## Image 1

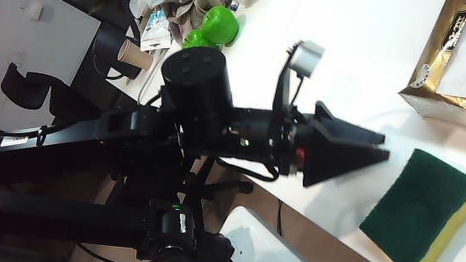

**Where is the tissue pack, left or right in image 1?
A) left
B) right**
B) right

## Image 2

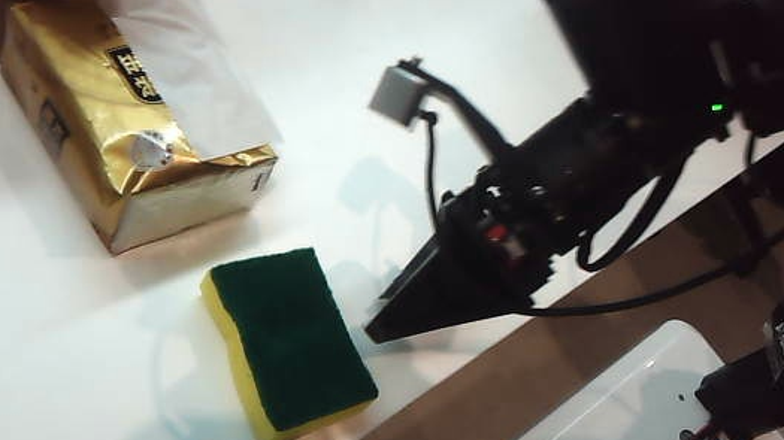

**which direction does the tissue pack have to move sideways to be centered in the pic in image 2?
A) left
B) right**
B) right

